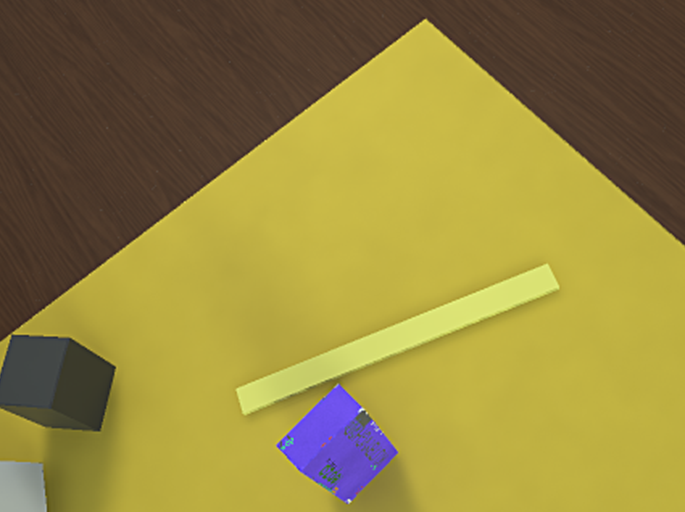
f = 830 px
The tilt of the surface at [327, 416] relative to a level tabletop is 0 degrees.
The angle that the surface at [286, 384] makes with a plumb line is 90 degrees.
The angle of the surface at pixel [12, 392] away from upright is 90 degrees.
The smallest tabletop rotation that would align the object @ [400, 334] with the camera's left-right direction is 18 degrees.
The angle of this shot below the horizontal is 62 degrees.
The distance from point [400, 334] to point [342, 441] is 13.8 centimetres.
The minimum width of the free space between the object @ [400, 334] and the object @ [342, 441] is 4.7 centimetres.
